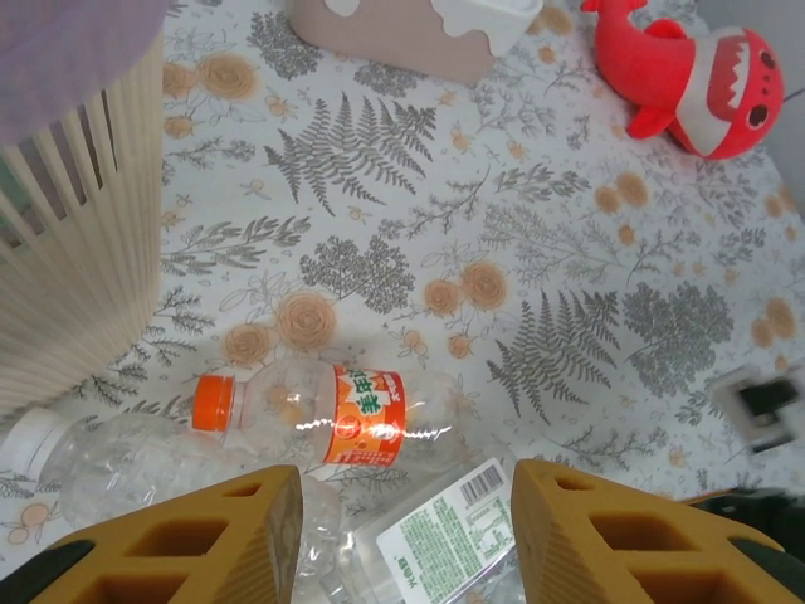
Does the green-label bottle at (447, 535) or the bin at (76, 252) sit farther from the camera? the green-label bottle
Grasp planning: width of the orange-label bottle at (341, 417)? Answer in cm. about 4.0 centimetres
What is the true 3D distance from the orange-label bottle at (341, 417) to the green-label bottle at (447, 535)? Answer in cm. about 10.0 centimetres
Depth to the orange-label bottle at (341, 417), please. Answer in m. about 0.270 metres
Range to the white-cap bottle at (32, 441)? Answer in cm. about 23.0 centimetres
